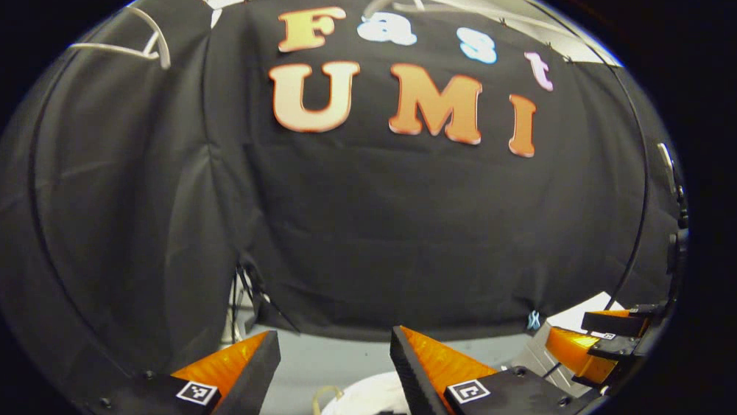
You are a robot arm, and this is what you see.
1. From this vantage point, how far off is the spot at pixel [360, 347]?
It's about 1.045 m away.
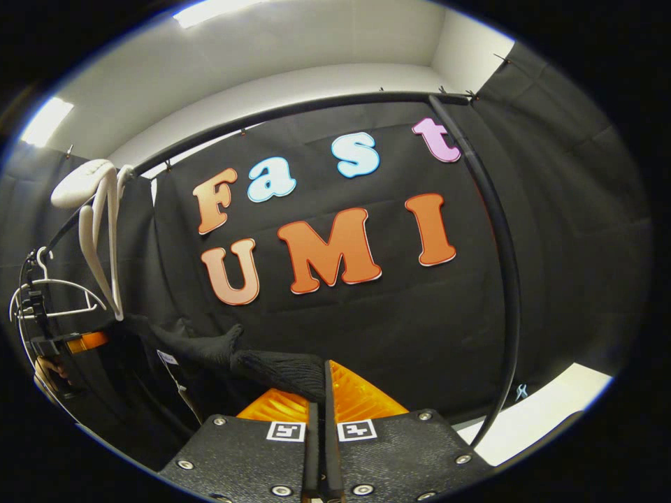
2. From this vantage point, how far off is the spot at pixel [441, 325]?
It's about 0.821 m away.
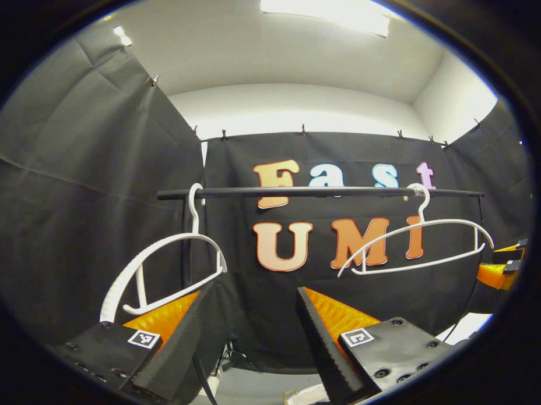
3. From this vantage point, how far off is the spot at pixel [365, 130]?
It's about 1.222 m away.
